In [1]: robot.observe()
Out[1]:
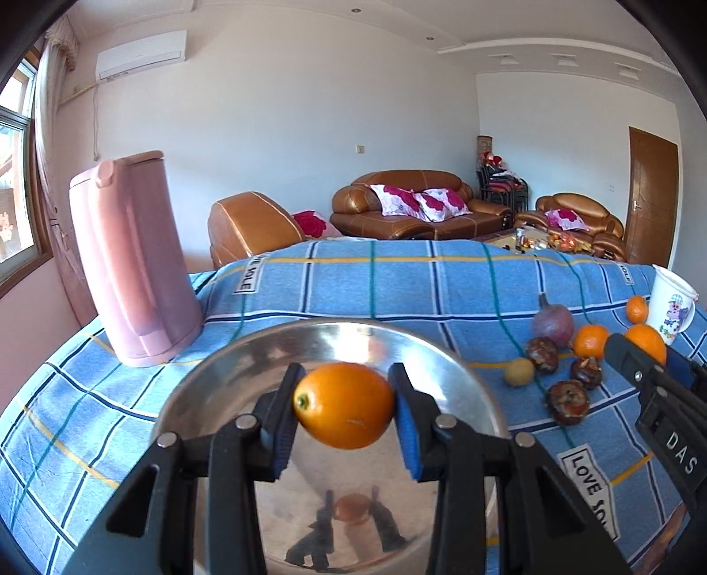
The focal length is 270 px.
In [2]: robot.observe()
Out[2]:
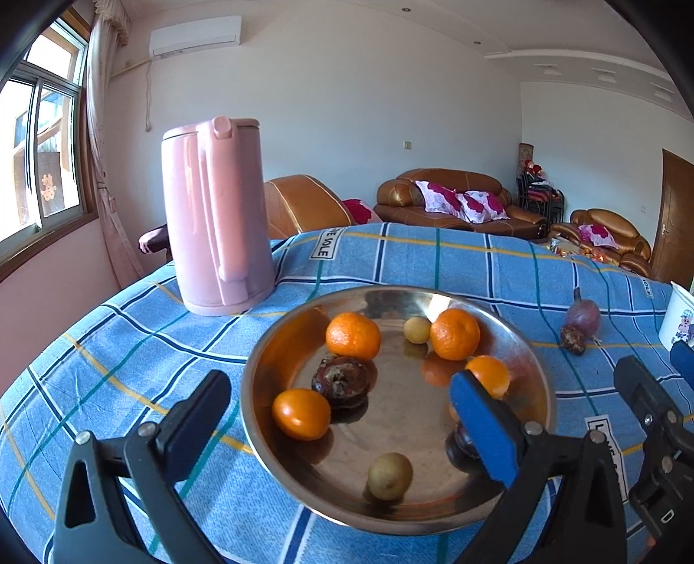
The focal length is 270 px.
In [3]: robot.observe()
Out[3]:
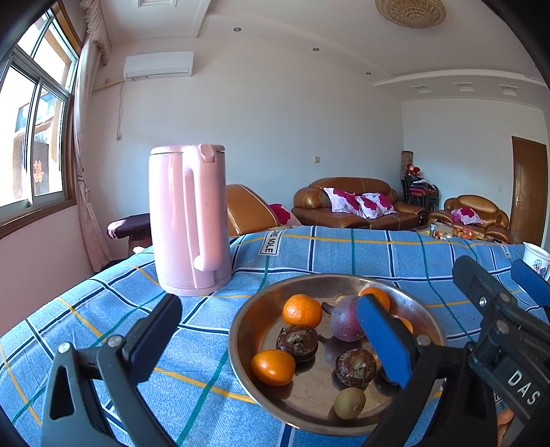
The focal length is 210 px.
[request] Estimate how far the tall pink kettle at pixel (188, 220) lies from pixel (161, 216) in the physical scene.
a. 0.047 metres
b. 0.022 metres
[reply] a
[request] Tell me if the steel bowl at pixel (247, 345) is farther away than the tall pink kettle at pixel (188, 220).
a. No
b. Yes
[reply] a
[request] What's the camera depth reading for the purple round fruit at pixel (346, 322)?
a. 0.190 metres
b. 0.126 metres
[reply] a
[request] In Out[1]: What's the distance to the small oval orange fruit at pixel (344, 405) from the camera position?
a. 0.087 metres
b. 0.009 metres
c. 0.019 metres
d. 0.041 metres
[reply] a
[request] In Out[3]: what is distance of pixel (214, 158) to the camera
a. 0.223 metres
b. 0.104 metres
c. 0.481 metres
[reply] a
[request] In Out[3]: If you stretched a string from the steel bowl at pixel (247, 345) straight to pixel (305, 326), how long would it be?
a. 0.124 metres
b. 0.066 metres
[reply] b
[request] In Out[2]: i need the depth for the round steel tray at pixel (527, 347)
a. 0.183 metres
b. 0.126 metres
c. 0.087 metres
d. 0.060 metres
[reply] a
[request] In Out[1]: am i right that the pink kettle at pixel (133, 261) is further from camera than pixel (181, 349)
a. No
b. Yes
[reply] a
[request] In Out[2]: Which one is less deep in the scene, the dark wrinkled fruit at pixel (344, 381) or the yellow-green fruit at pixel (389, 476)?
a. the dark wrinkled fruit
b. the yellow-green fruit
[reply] b
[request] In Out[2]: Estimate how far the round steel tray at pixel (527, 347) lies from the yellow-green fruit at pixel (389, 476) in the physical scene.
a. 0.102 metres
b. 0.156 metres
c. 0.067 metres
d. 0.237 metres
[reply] b
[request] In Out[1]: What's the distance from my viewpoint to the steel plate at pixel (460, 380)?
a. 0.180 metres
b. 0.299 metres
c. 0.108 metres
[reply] a
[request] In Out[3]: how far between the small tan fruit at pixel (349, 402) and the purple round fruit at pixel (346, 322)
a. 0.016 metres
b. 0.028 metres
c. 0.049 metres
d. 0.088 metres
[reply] d
